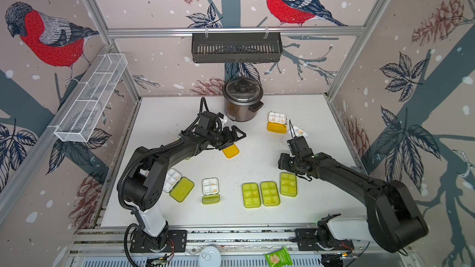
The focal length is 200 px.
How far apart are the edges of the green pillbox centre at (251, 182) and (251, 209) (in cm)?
10.4
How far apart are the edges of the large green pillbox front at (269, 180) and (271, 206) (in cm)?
9.9
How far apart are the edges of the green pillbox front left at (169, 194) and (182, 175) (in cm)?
9.1
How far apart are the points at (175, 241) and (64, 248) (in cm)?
38.3
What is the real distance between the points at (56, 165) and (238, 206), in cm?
68.2
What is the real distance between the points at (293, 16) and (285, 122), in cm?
52.2
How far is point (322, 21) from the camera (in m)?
0.935
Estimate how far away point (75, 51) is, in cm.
78.9
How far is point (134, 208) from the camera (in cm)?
50.8
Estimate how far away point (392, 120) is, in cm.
77.4
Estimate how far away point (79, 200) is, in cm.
79.3
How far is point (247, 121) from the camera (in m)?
1.091
